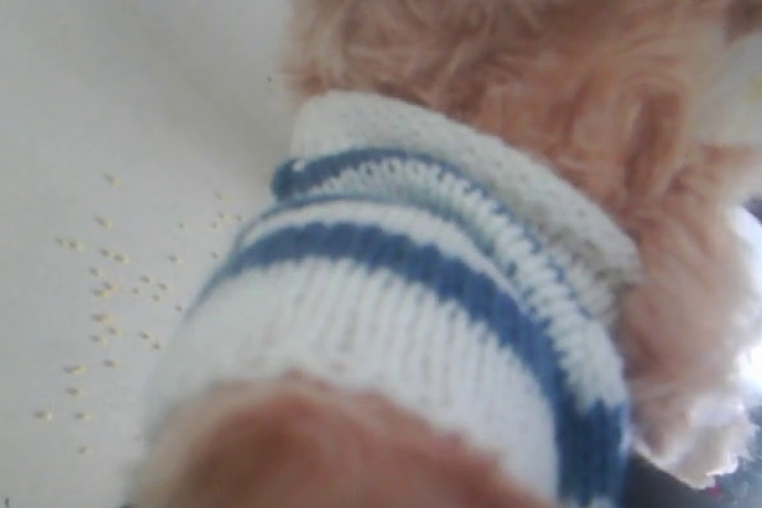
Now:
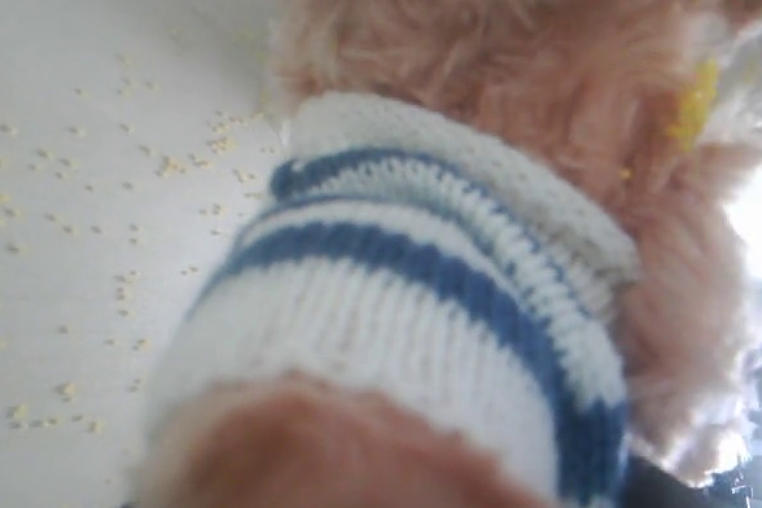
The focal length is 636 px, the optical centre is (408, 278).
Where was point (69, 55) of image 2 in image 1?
[178, 194]
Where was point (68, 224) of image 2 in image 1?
[157, 341]
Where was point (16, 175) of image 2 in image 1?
[122, 298]
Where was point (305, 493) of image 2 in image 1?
moved
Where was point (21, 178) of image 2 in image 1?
[126, 300]
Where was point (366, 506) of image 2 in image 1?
moved
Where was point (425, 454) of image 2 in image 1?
moved
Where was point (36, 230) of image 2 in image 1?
[131, 346]
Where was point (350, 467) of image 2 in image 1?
moved
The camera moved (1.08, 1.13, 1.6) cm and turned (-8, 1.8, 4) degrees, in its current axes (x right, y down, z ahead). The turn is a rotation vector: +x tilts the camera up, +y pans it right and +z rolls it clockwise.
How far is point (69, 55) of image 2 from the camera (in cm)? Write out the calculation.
In image 1: (178, 194)
Lens distortion: small
Corrected for the turn = (178, 194) rotated by (8, -1.8, -4) degrees = (140, 118)
Parallax in x = 140 - 69 = 71 px
Pixels from centre = 140 - 408 = -268 px
Depth = (focal length * move right - pixels from centre * move ahead) / parallax = (636 * 1.08 - (-268) * 1.6) / 71 = (686.88 - (-428.8)) / 71 = 1115.68 / 71 = 15.7 cm
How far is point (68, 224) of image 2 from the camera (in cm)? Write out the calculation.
In image 1: (157, 341)
Lens distortion: small
Corrected for the turn = (157, 341) rotated by (8, -1.8, -4) degrees = (137, 270)
Parallax in x = 137 - 68 = 69 px
Pixels from centre = 137 - 408 = -271 px
Depth = (focal length * move right - pixels from centre * move ahead) / parallax = (636 * 1.08 - (-271) * 1.6) / 69 = (686.88 - (-433.6)) / 69 = 1120.48 / 69 = 16.2 cm
